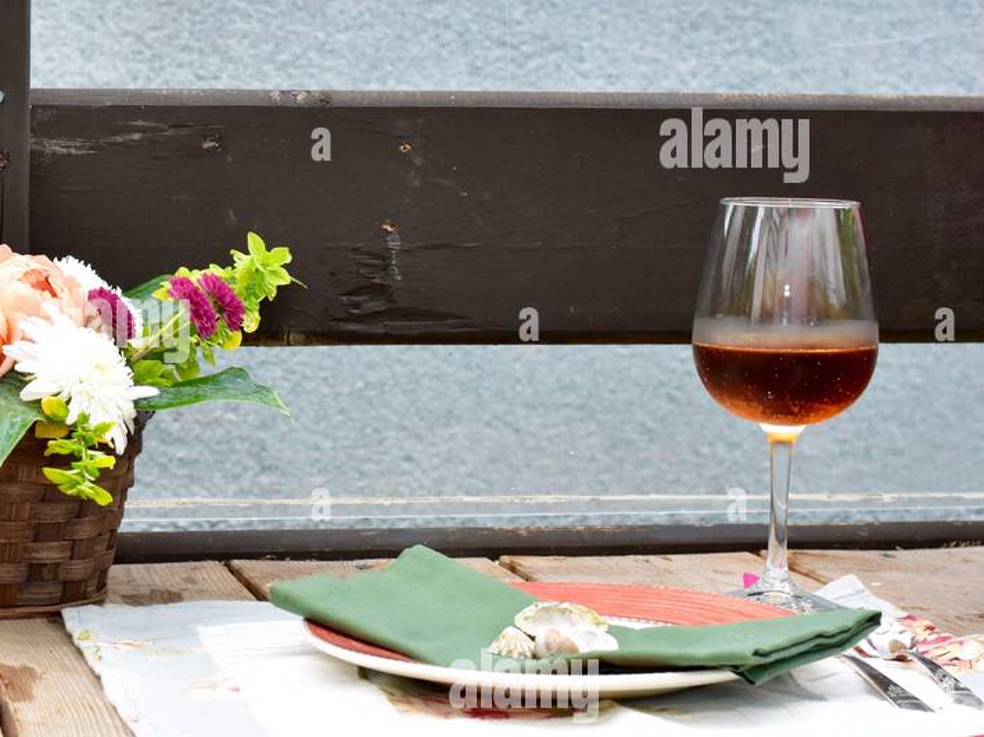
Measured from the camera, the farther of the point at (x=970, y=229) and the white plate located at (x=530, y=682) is the point at (x=970, y=229).
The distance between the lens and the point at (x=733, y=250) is 4.7 feet.
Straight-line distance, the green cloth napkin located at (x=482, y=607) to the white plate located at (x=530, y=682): 0.3 feet.
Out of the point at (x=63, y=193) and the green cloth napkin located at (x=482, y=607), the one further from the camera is the point at (x=63, y=193).
